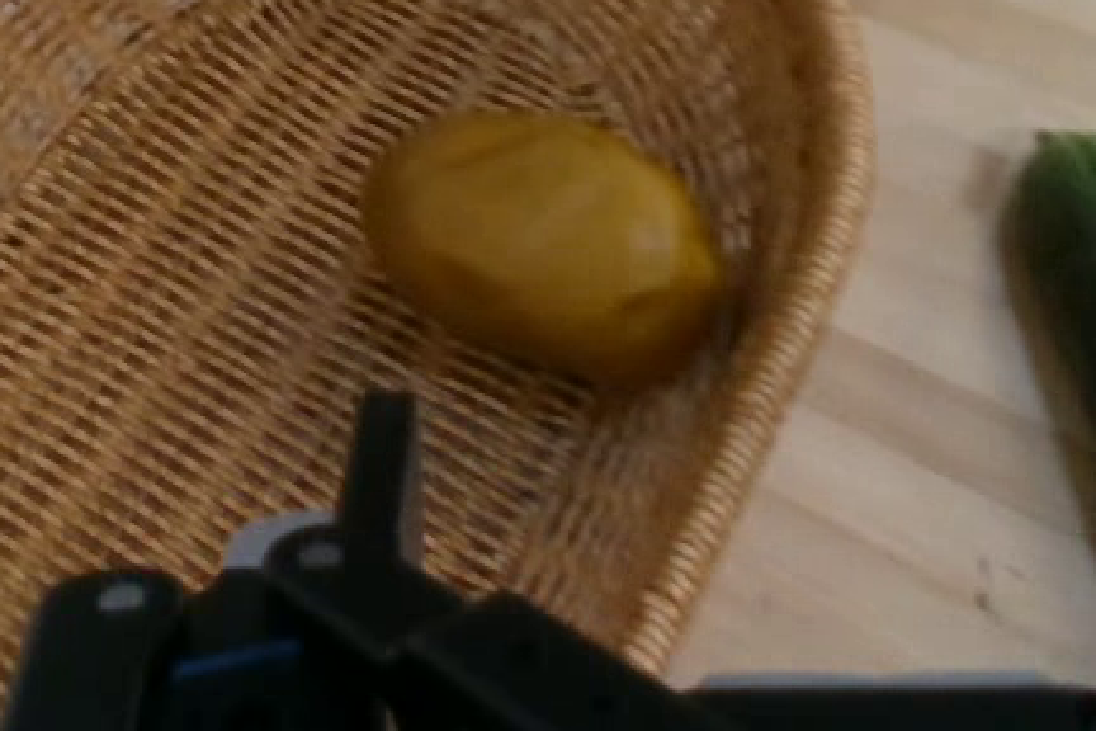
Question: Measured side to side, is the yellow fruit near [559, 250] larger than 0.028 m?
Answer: yes

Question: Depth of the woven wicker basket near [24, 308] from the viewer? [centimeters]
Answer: approximately 41.0 cm

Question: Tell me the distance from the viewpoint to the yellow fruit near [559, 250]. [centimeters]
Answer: approximately 34.3 cm

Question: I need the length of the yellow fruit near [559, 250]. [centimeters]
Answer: approximately 8.5 cm

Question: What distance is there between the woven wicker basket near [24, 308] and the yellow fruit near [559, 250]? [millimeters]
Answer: approximately 155 mm

